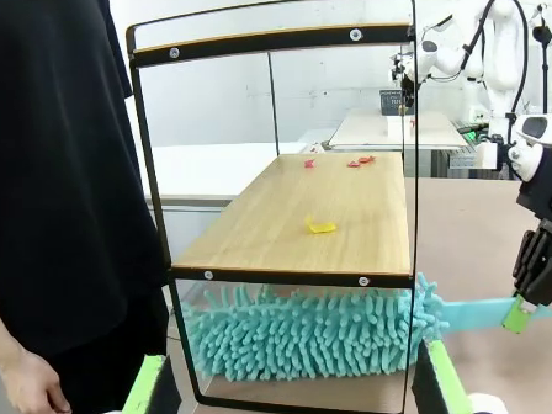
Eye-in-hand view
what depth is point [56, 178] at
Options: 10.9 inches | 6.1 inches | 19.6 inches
19.6 inches
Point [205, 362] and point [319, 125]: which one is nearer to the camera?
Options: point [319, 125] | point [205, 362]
point [205, 362]
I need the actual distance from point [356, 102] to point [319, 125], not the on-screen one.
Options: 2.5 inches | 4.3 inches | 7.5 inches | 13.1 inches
13.1 inches
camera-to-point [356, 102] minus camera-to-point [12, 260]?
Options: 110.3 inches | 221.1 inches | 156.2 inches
110.3 inches
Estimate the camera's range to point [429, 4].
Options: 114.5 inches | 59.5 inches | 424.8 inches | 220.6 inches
114.5 inches
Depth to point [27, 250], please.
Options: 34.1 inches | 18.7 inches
18.7 inches
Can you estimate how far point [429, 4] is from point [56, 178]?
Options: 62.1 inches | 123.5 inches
123.5 inches
